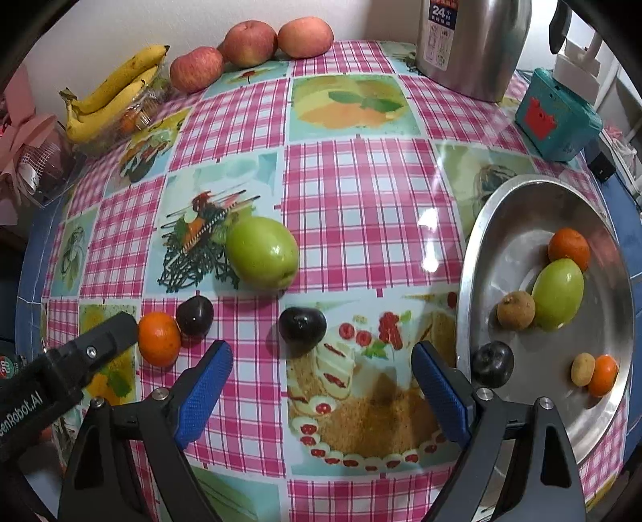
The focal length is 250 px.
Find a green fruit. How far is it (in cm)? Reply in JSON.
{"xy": [261, 249], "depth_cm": 12.6}
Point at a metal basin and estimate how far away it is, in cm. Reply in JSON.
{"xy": [516, 225], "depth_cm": 13.7}
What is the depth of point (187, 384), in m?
0.074
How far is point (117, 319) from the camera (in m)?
0.093
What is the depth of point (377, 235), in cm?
15.6
